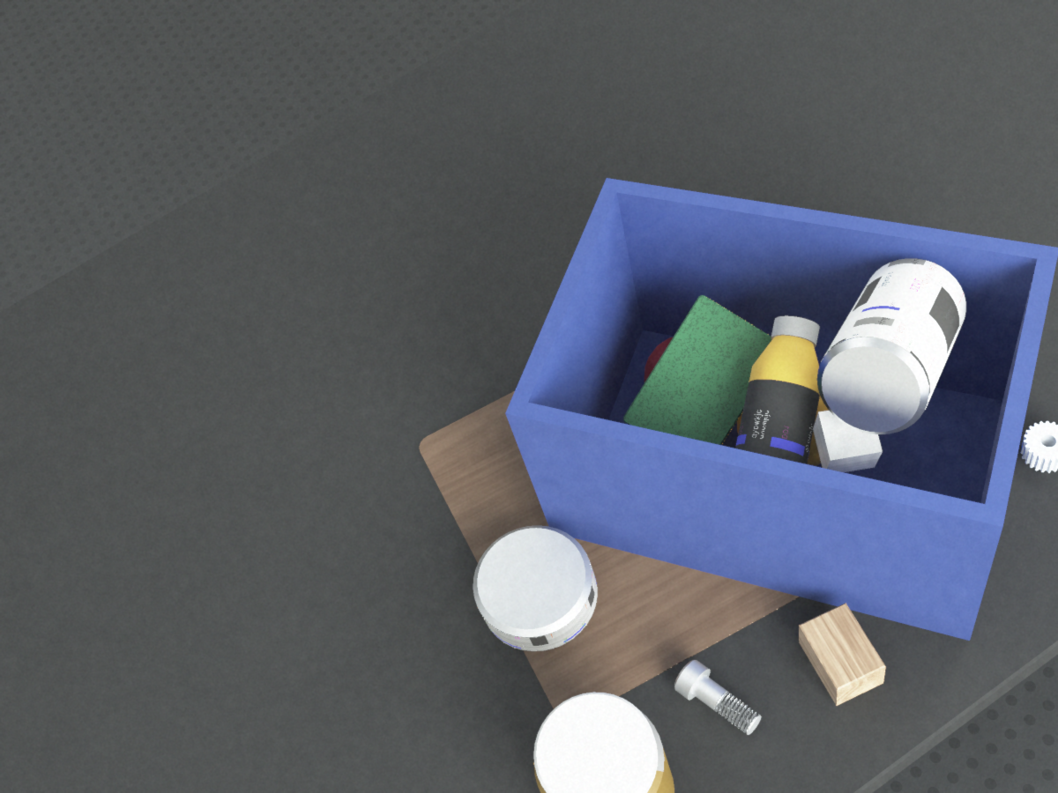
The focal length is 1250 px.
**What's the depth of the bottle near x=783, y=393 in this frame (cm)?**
80.7 centimeters

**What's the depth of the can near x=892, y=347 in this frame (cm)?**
72.1 centimeters

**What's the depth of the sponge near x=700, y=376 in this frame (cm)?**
86.5 centimeters

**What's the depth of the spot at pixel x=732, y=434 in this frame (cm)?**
94.2 centimeters

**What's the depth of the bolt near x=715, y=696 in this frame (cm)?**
82.2 centimeters

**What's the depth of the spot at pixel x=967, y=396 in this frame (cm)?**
92.3 centimeters

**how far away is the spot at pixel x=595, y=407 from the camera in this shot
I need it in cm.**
93.1 centimeters

